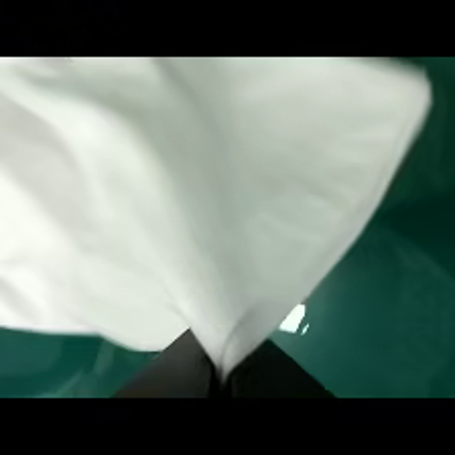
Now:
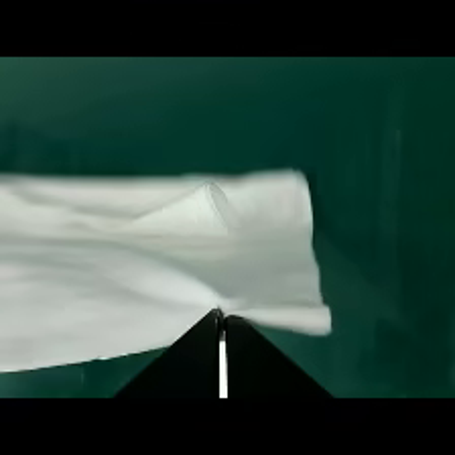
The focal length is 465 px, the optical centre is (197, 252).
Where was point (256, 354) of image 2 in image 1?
on the gripper
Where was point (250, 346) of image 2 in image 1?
on the gripper
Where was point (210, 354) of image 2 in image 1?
on the gripper
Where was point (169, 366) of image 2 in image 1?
on the gripper
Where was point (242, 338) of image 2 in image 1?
on the gripper
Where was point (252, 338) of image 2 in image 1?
on the gripper
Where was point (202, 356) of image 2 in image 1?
on the gripper
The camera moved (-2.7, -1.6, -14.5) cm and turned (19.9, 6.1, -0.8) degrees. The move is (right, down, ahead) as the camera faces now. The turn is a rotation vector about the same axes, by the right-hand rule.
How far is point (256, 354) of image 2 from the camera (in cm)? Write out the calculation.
Same point in image 1: it moves with the camera, so can't triangulate
Depth ~ 12.5 cm
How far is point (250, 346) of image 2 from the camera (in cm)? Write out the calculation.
Same point in image 1: it moves with the camera, so can't triangulate
Depth ~ 13.1 cm
